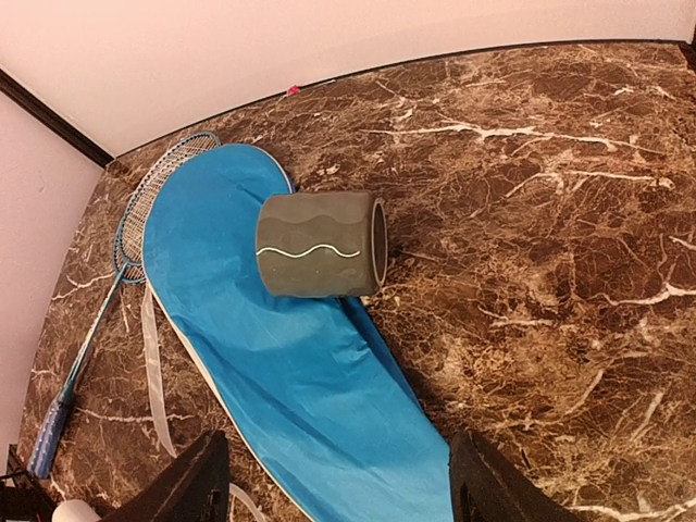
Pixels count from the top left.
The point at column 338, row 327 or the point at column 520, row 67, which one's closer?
point at column 338, row 327
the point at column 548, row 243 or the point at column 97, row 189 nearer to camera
point at column 548, row 243
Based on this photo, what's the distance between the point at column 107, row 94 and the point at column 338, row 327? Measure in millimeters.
671
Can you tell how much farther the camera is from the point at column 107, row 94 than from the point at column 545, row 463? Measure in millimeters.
387
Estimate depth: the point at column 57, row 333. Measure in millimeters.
567
